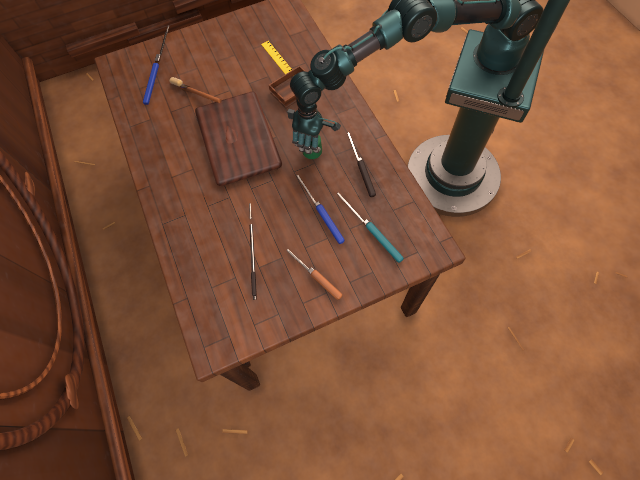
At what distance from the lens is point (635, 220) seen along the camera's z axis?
2216 mm

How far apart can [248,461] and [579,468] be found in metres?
1.34

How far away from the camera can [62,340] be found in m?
1.71

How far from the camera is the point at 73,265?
2022 millimetres

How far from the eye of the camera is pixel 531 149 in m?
2.41

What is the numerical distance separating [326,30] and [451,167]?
1.34 metres

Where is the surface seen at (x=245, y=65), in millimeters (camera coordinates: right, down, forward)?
(-297, -696, 1772)

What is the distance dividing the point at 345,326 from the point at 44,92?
2315 millimetres

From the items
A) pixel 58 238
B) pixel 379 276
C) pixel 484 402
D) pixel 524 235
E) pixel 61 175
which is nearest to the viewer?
pixel 379 276

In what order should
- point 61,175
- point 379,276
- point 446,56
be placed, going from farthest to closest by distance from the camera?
1. point 446,56
2. point 61,175
3. point 379,276

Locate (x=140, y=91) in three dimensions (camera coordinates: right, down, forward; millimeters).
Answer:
(-702, -581, 1737)

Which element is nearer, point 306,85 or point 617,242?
point 306,85

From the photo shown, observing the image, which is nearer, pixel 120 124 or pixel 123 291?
pixel 120 124

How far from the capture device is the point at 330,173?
1549 millimetres

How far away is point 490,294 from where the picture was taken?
208.9 cm

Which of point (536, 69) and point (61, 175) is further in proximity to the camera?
point (61, 175)

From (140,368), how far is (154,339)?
137 mm

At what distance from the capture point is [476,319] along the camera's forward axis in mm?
2043

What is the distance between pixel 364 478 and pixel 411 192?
3.834 ft

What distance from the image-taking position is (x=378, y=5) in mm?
2914

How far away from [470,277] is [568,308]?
1.487ft

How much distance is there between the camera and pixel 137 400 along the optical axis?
1952 millimetres

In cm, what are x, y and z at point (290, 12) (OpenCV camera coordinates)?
(-12.5, -96.6, 188.7)
